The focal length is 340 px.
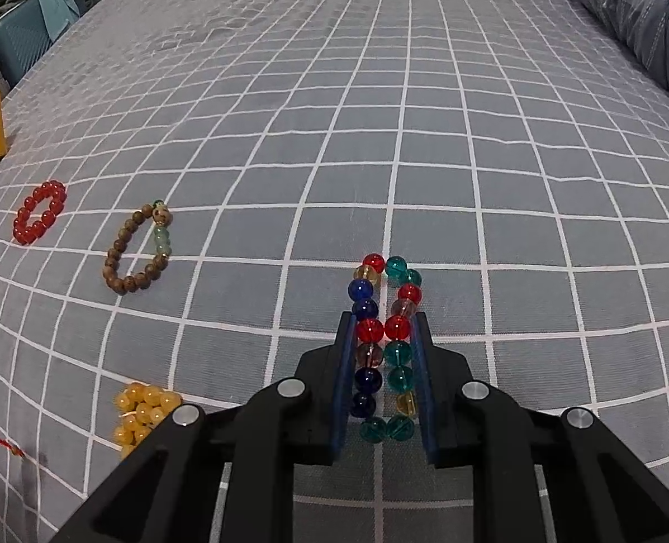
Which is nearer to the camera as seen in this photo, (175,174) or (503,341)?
(503,341)

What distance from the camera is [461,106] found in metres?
0.240

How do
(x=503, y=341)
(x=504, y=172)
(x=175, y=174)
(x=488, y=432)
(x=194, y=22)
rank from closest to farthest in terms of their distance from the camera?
(x=488, y=432)
(x=503, y=341)
(x=504, y=172)
(x=175, y=174)
(x=194, y=22)

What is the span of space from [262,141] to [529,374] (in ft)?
0.735

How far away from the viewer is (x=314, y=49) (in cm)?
33.5

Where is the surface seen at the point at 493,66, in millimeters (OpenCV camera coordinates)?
(159, -212, 284)

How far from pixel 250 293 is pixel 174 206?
9.1 centimetres

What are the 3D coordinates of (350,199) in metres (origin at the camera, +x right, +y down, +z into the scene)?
(0.009, -0.041, 0.193)

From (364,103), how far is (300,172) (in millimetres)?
94

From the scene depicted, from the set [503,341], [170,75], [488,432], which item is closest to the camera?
[488,432]

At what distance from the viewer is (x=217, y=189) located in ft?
0.696

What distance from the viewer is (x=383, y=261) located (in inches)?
6.13

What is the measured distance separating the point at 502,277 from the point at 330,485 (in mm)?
126

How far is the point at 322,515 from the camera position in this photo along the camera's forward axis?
11.5 cm

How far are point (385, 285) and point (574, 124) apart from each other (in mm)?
226

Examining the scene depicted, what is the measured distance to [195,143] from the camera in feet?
0.805

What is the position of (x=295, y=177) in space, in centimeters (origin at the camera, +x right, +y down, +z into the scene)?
(-2.5, -5.8, 20.9)

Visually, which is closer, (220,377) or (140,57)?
(220,377)

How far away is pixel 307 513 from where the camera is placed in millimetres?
116

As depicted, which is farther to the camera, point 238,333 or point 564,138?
point 564,138

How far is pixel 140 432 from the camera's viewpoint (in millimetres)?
133

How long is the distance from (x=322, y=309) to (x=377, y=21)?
0.423 meters

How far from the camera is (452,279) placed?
0.525 ft
